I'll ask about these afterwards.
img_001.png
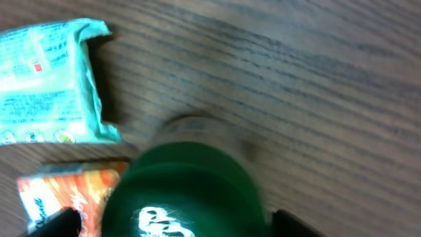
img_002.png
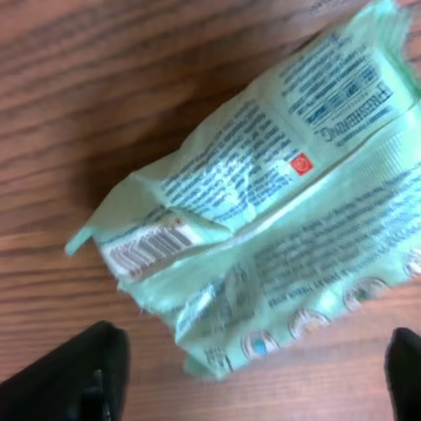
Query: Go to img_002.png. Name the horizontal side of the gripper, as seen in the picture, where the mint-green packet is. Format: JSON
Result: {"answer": "right"}
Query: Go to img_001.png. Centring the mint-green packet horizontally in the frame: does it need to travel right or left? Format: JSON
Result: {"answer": "right"}
